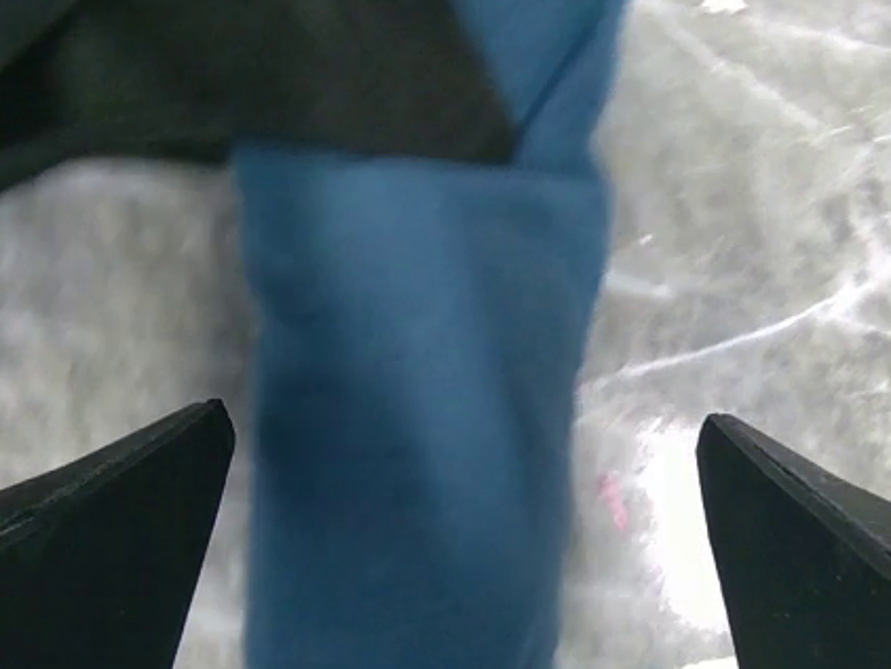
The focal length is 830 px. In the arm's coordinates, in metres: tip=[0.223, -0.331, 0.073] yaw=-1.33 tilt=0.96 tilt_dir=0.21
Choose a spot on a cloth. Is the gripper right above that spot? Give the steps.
Cloth: pixel (423, 290)
Where the gripper would land: (460, 430)
Gap right in the image: about -0.007 m
Gap up in the image: about 0.024 m
Image right, in the arm's axes = (cos(yaw), sin(yaw)) = (cos(-1.33), sin(-1.33)) = (0.238, -0.971)
Image up, in the arm's axes = (-sin(yaw), cos(yaw)) = (0.971, 0.238)
Move = gap right * image right + gap up * image up = -0.007 * (0.238, -0.971) + 0.024 * (0.971, 0.238) = (0.022, 0.013) m
Target = tip + move = (0.223, -0.331) + (0.022, 0.013) = (0.245, -0.318) m
Distance to move = sqrt(0.022^2 + 0.013^2) = 0.026 m
Lined up (within 0.02 m)? 0.026 >= 0.02, so no
